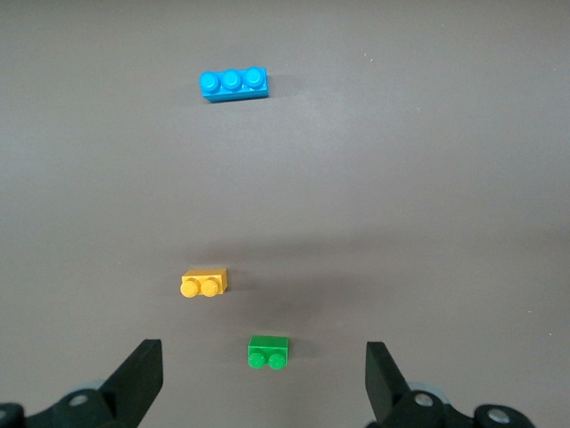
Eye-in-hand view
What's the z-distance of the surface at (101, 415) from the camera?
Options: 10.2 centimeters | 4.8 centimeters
10.2 centimeters
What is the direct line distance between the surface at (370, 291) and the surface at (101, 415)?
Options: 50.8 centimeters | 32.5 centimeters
50.8 centimeters
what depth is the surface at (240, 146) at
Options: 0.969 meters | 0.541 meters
0.541 meters
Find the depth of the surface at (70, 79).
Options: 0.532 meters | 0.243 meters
0.532 meters
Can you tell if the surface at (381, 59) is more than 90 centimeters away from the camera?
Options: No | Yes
No
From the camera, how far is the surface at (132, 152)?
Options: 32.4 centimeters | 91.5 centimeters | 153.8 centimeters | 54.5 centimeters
54.5 centimeters
